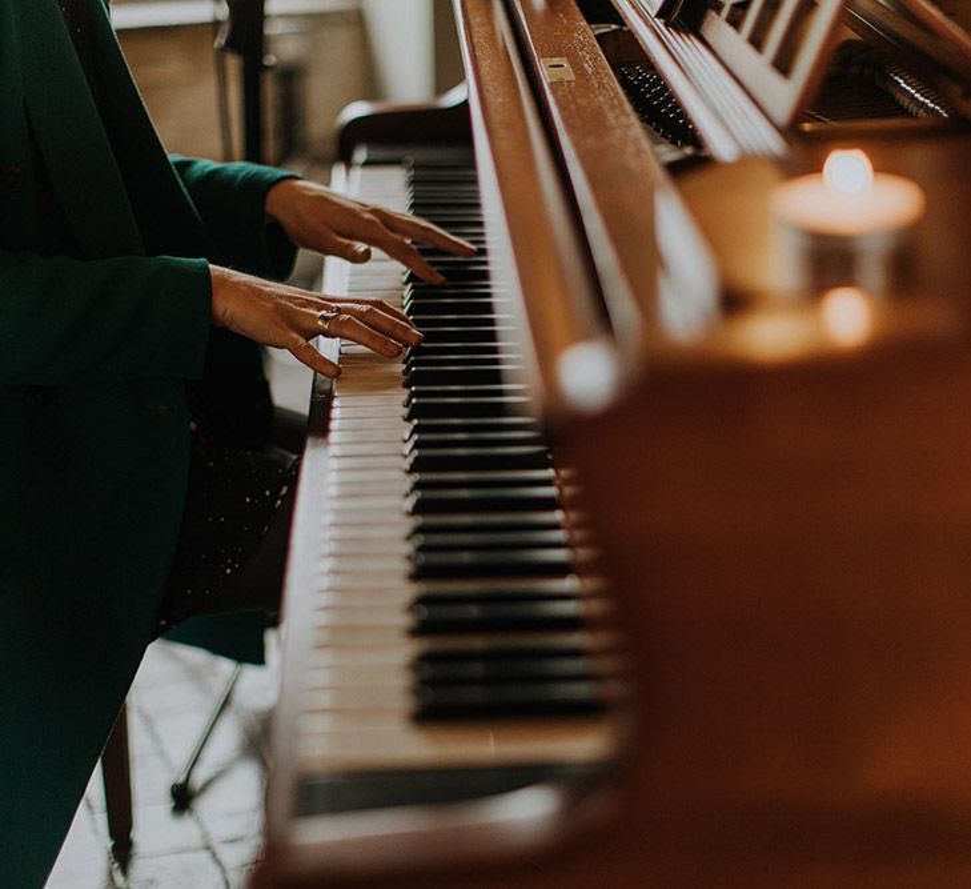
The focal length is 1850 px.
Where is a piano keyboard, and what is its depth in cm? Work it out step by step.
Pixel: (444, 549)
Opposite edges: (428, 160), (454, 795)
Span in pixels = √((454 - 428)² + (795 - 160)²) = 636 px
Physical span ≈ 42.3 cm
Depth = focal length × physical span / span in pixels = 1850 × 42.3 / 636 = 123.0 cm
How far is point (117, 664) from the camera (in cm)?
154.0
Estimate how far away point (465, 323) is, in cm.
157.5
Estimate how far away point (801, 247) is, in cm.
107.5
